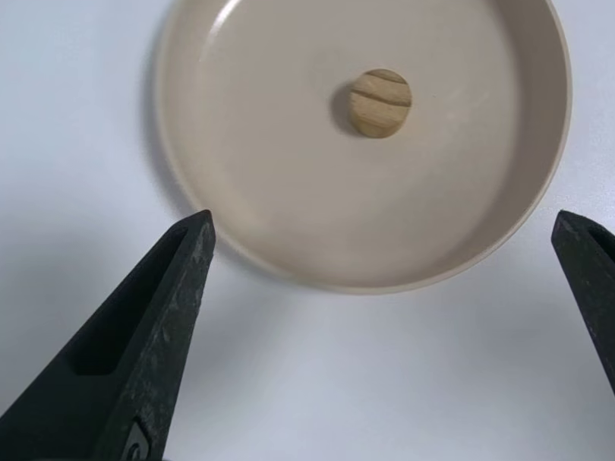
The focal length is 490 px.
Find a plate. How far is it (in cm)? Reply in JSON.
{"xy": [240, 155], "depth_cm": 27.6}
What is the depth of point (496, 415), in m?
0.269
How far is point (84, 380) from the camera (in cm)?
7.2
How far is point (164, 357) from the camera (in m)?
0.088
